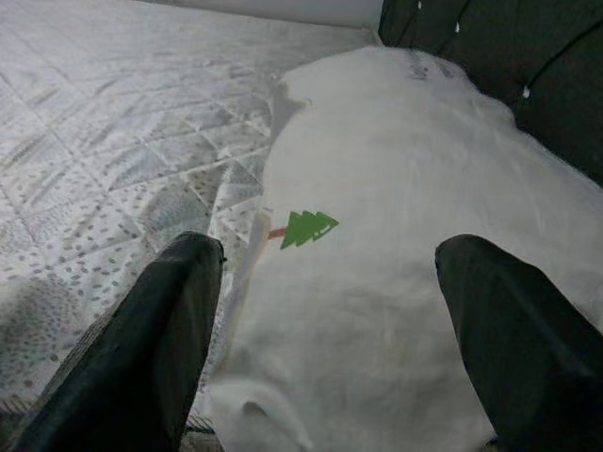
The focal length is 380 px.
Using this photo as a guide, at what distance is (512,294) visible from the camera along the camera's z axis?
2.85 inches

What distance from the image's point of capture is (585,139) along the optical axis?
0.372 metres

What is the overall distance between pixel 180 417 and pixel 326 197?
257 mm

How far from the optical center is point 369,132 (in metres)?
0.363

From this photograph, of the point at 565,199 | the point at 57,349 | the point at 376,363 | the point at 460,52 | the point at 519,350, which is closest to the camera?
the point at 519,350

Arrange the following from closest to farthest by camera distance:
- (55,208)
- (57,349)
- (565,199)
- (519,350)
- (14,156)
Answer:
(519,350) → (565,199) → (57,349) → (55,208) → (14,156)

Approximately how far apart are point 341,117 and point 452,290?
12.88 inches

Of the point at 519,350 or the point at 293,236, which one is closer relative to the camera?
the point at 519,350

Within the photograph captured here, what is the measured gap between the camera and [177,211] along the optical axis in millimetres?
498

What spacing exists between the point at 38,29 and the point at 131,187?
762 mm

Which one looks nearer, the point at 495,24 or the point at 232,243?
the point at 232,243

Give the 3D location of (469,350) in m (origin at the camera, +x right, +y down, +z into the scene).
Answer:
(0.039, 0.030, 0.088)

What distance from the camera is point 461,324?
93 millimetres

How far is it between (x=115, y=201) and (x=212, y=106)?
0.325 meters

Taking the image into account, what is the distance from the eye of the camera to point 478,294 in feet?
0.275

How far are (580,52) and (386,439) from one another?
1.355 ft

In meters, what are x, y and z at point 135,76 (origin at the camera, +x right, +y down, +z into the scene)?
(-0.353, -0.309, 0.812)

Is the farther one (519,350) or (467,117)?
(467,117)

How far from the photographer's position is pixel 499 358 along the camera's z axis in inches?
2.97

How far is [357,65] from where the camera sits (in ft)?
1.652

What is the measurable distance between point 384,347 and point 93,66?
34.46 inches

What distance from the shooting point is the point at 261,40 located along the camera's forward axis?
3.635ft

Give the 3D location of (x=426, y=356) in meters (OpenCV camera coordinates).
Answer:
(0.082, 0.088, 0.251)
